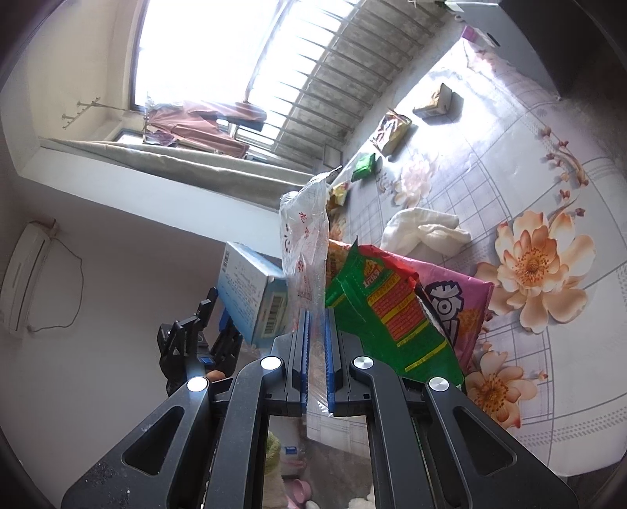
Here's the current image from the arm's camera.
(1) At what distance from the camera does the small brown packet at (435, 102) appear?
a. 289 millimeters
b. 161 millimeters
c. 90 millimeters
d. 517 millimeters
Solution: a. 289 millimeters
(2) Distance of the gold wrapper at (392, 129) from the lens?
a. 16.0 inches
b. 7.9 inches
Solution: a. 16.0 inches
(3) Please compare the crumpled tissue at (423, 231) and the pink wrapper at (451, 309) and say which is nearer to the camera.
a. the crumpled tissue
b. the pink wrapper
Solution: b. the pink wrapper
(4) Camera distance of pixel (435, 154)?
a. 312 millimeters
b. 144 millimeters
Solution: a. 312 millimeters
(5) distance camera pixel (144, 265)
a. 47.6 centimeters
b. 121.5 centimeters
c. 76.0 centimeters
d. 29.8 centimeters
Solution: b. 121.5 centimeters
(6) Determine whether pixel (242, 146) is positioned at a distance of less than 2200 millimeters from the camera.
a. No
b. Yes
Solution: b. Yes
